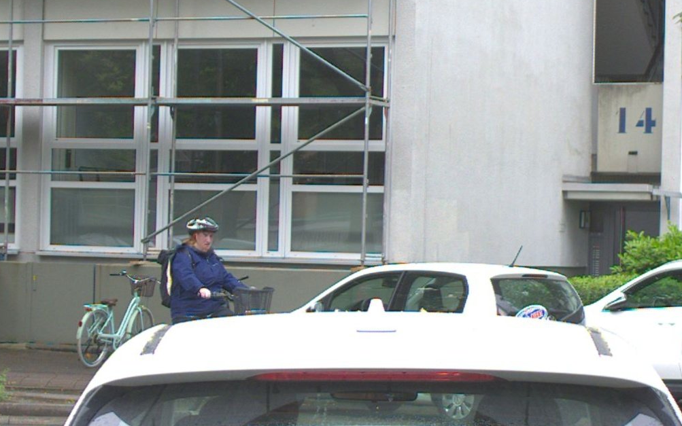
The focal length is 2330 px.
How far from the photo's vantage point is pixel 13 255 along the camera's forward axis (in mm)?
32457

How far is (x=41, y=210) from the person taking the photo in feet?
106

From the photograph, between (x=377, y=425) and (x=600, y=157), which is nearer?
(x=377, y=425)

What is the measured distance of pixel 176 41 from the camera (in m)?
31.6

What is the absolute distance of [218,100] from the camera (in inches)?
1197

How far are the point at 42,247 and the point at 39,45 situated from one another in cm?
281

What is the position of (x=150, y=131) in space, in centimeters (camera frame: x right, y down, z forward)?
(-284, -121, 3474)

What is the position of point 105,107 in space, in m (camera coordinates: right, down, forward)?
(-3.36, -1.49, 33.27)

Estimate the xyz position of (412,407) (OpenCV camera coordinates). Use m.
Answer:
(0.14, 0.38, 4.53)

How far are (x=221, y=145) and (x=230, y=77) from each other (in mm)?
5778

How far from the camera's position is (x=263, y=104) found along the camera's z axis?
30.8 m

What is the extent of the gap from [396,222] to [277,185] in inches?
67.7

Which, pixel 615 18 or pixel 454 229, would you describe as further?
pixel 615 18

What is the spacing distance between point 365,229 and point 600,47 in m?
7.63

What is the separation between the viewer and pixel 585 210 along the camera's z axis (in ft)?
118

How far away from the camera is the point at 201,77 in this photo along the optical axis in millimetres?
36086

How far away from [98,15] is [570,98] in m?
7.63

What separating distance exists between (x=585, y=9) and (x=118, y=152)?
762cm

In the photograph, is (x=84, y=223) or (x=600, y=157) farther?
(x=600, y=157)

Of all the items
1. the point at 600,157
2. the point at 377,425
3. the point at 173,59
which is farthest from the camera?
the point at 600,157

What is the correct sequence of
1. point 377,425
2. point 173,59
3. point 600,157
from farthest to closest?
point 600,157 > point 173,59 > point 377,425

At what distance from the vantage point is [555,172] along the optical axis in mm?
34698

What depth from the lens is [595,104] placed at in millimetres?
36537
